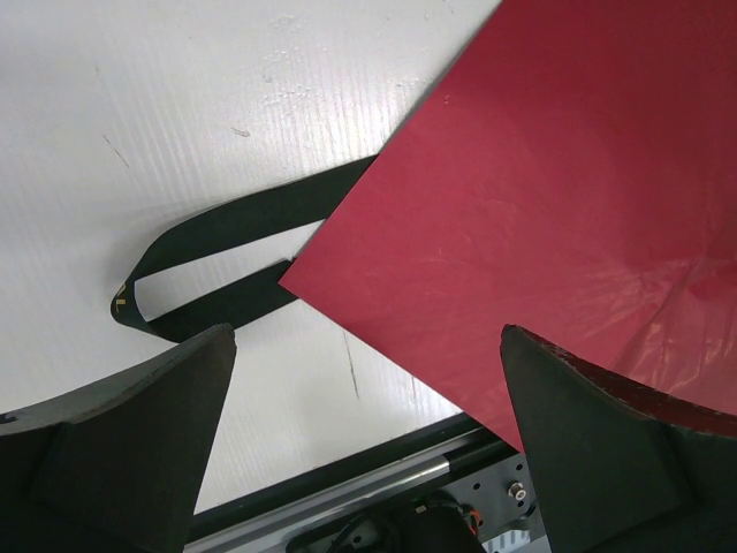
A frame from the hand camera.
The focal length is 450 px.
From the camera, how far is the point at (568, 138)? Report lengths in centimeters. 29.3 centimeters
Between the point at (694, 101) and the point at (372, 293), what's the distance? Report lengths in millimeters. 274 millimeters
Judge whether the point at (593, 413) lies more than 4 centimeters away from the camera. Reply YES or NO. YES
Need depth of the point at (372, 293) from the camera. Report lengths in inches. 10.9 inches
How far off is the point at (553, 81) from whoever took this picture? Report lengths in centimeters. 27.6 centimeters
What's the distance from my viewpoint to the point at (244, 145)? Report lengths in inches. 8.9 inches
